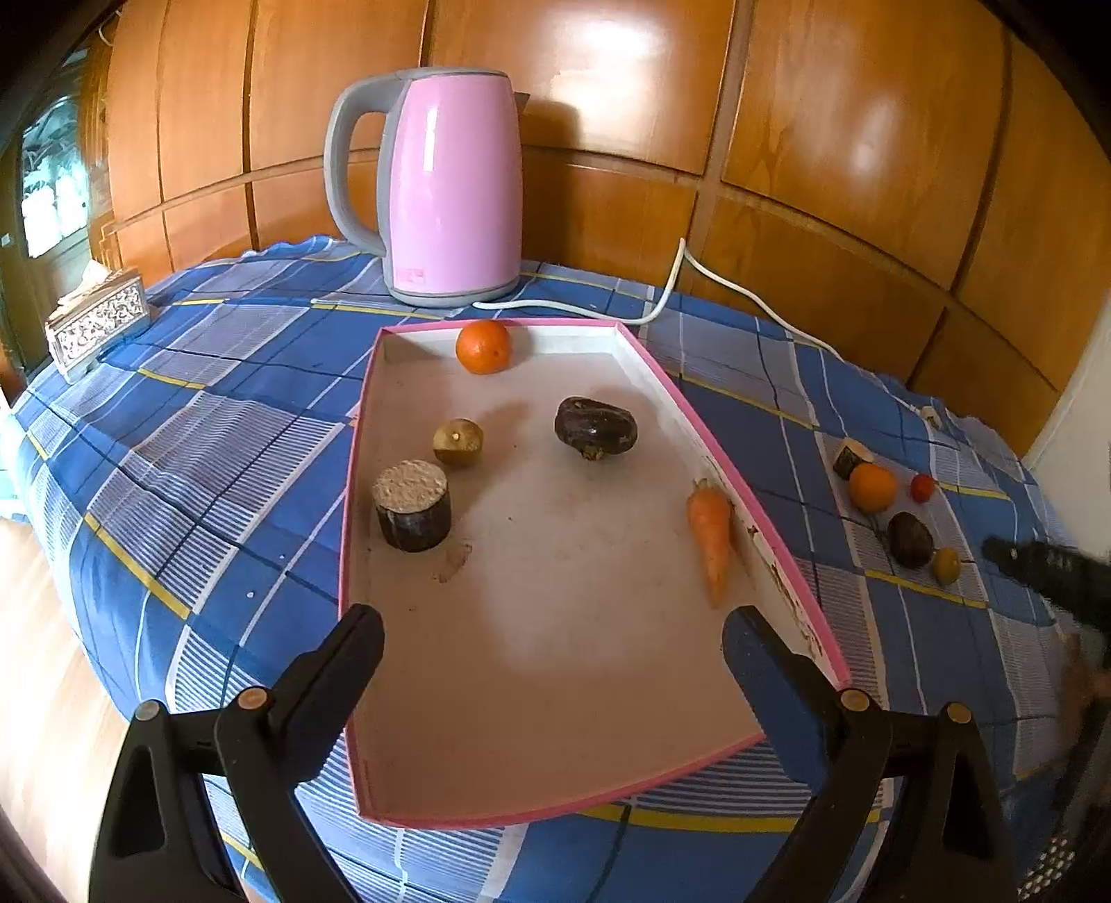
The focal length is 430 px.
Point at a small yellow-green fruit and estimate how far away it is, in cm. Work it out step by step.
Location: (457, 441)
Edges: (432, 442), (482, 442)
Apparent span = 482 - 432 = 50 px
True span ≈ 2.6 cm
Depth = focal length · true span / apparent span = 430 · 2.6 / 50 = 22.4 cm
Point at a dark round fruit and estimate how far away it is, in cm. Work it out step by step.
Location: (594, 426)
Edges: (554, 419), (635, 442)
Apparent span = √((635 - 554)² + (442 - 419)²) = 84 px
True span ≈ 4.6 cm
Depth = focal length · true span / apparent span = 430 · 4.6 / 84 = 23.5 cm
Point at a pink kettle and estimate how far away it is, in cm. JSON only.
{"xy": [452, 187], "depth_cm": 30.1}
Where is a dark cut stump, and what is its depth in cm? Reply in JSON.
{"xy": [412, 505], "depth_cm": 17.3}
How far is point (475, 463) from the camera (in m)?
0.232
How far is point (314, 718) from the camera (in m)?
0.066
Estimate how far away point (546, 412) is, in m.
0.271
